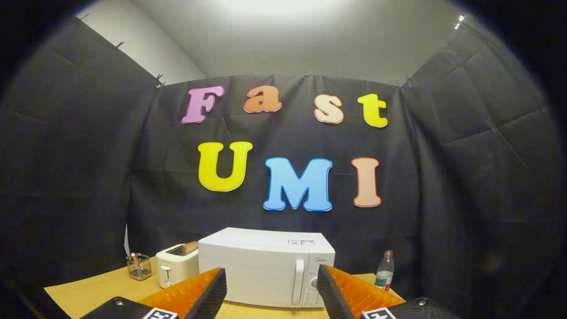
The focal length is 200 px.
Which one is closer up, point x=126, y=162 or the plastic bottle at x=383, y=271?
The plastic bottle at x=383, y=271
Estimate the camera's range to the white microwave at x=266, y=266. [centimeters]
46.3 cm
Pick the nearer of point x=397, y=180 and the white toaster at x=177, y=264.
The white toaster at x=177, y=264
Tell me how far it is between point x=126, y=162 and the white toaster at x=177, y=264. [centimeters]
84.6 cm
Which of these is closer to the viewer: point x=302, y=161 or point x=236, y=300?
Point x=236, y=300
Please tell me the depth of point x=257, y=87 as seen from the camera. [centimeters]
123.6 cm
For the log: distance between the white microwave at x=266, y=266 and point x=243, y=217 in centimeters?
48.7 cm
